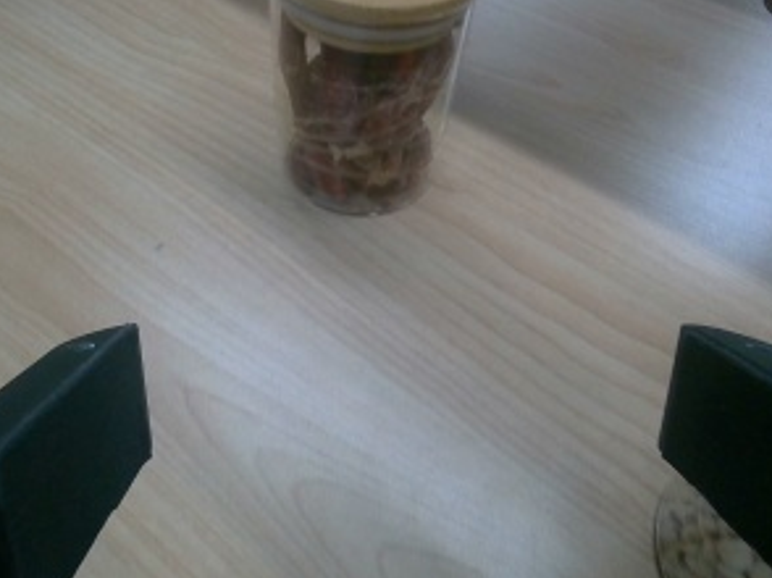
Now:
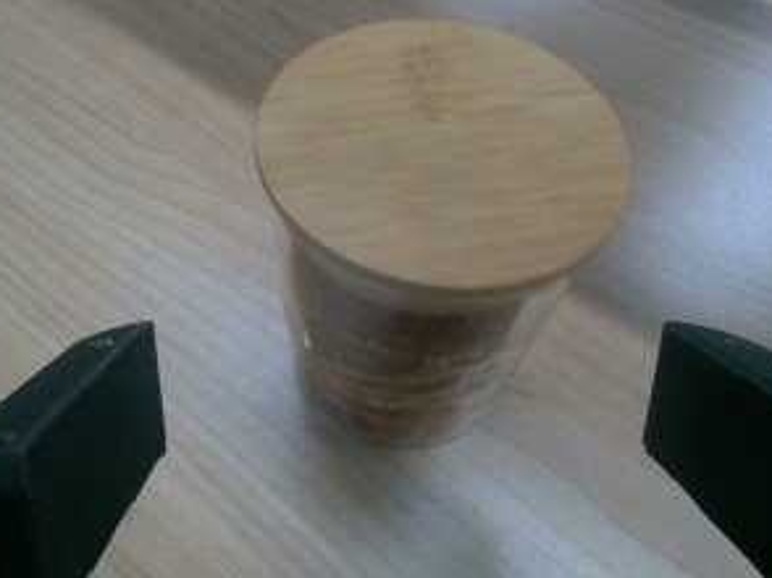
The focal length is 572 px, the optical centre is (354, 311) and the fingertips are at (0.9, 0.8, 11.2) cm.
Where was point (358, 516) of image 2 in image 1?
[327, 255]
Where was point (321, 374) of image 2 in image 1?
[300, 137]
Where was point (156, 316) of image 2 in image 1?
[179, 137]
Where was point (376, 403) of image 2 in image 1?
[337, 153]
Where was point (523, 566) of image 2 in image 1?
[440, 284]
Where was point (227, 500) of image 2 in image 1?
[231, 242]
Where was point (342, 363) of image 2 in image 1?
[312, 113]
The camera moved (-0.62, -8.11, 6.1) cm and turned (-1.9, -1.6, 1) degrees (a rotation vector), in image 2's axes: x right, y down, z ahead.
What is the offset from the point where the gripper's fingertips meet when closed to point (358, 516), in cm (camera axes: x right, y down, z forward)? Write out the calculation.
In image 1: (327, 255)
Lens distortion: small
Corrected for the turn = (327, 255) rotated by (1.9, 1.6, -1) degrees = (342, 236)
Shift in y = 236 - 516 = -280 px
Pixels from centre = 236 - 311 = -75 px
Depth = (focal length · move down - pixels from centre · move ahead) / shift = (572 · (-8.11) - (-75) · 6.1) / (-280) = (-4638.92 - (-457.5)) / (-280) = -4181.42 / (-280) = 14.9 cm
Right of the camera = (x - centre x) · depth / focal length = (358 - 354) · 14.9 / 572 = 0.1 cm
Down from the camera = (y - centre y) · depth / focal length = (516 - 311) · 14.9 / 572 = 5.3 cm
From the fingertips = (right, down, depth) - fingertips = (0.1, 5.3, 14.9) - (0.9, 0.8, 11.2) = (-0.8, 4.5, 3.7) cm
Is that point where the fingertips would close? no
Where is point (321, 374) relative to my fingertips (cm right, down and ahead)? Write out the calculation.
In image 1: (300, 137)
Lens distortion: small
Corrected for the turn = (300, 137) rotated by (1.9, 1.6, -1) degrees = (312, 117)
Shift in y = 117 - 374 = -257 px
Pixels from centre = 117 - 311 = -194 px
Depth = (focal length · move down - pixels from centre · move ahead) / shift = (572 · (-8.11) - (-194) · 6.1) / (-257) = (-4638.92 - (-1183.4)) / (-257) = -3455.52 / (-257) = 13.4 cm
Right of the camera = (x - centre x) · depth / focal length = (321 - 354) · 13.4 / 572 = -0.8 cm
Down from the camera = (y - centre y) · depth / focal length = (374 - 311) · 13.4 / 572 = 1.5 cm
From the fingertips = (right, down, depth) - fingertips = (-0.8, 1.5, 13.4) - (0.9, 0.8, 11.2) = (-1.7, 0.7, 2.2) cm
Is that point where the fingertips would close? no
